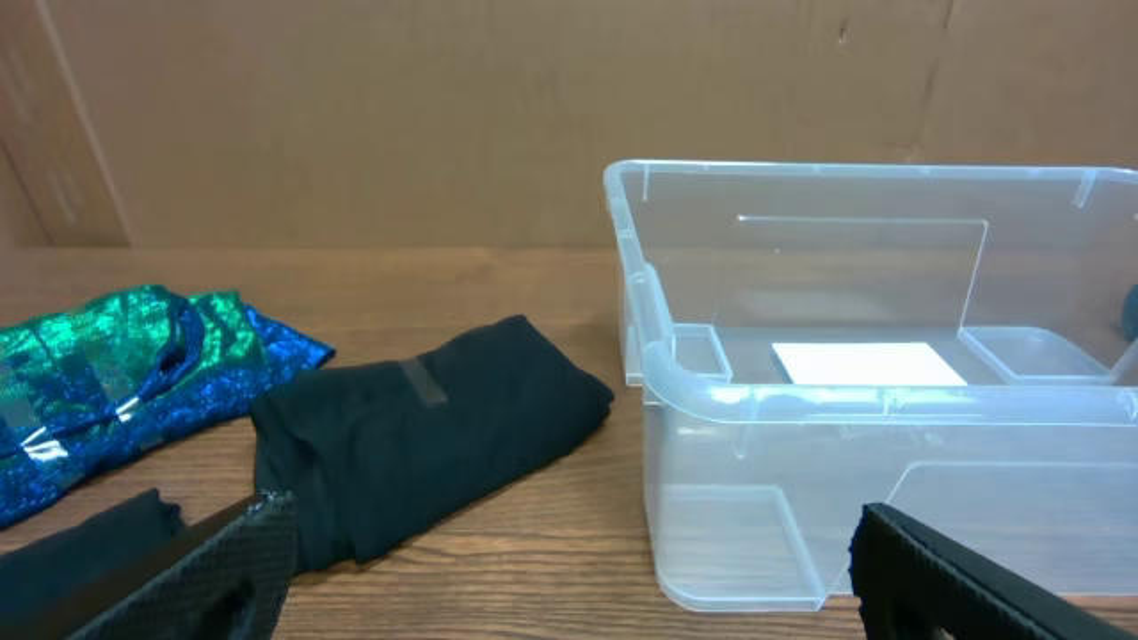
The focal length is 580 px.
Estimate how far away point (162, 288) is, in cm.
42.4
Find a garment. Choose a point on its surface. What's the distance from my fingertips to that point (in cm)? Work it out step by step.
Where the fingertips would meet: at (565, 526), depth ≈ 9.5 cm
Garment: at (393, 438), depth ≈ 31.1 cm
Ahead = object depth − fingertip depth = 31.1 − 9.5 = 21.6 cm
Right of the fingertips ≈ -9.5 cm
Down from the fingertips ≈ 2.9 cm
Total distance = √(ahead² + right² + down²) = √(21.6² + (-9.5)² + 2.9²) = 23.8 cm
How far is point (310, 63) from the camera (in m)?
0.524
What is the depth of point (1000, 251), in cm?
43.9
